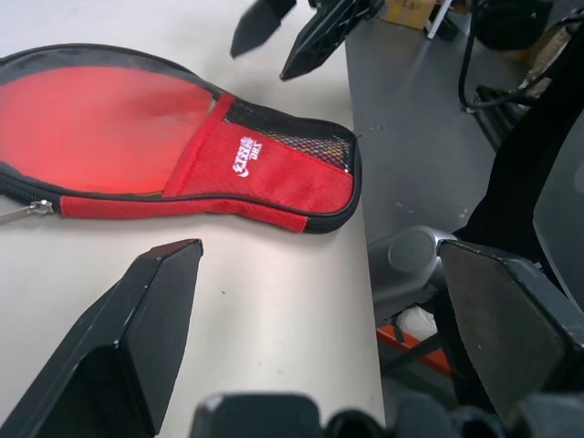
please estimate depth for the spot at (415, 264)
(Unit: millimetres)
312mm
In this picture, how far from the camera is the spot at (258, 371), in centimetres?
18.4cm
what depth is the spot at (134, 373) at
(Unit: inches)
2.4in
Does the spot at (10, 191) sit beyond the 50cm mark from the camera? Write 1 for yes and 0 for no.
0
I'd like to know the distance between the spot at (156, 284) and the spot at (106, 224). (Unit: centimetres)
16.5cm
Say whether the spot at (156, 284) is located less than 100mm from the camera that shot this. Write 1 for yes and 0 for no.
1
